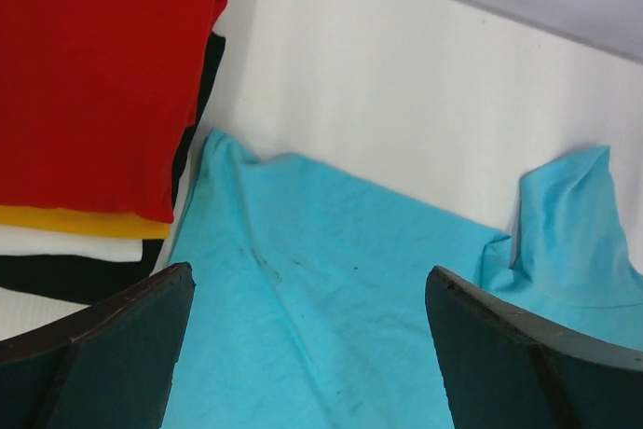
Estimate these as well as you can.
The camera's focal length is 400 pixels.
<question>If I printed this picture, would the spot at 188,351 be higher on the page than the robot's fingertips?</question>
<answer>no</answer>
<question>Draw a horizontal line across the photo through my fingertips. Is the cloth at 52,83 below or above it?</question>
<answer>above</answer>
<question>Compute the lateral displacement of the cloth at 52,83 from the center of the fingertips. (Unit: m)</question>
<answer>0.126 m left</answer>
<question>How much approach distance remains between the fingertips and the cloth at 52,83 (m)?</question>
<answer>approx. 0.100 m</answer>
